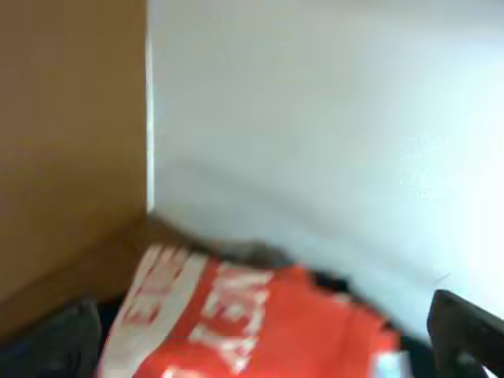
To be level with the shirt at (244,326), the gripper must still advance 0.131m.
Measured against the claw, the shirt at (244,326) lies left.
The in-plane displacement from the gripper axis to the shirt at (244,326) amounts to 0.018m to the left and 0.151m down.
